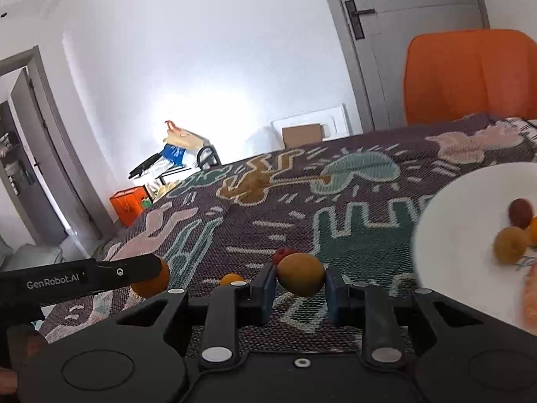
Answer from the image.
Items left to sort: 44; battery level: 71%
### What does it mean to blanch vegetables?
Boil briefly, then cool in ice water

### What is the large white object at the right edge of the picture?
It is a white plate with some fruit-like items on it.

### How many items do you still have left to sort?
44 items

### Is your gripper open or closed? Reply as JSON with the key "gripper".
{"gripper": "open"}

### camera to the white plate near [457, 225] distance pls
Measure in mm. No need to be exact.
Somewhere near 202 millimeters.

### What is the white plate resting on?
A patterned cloth

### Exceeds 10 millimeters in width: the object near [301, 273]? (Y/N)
Y.

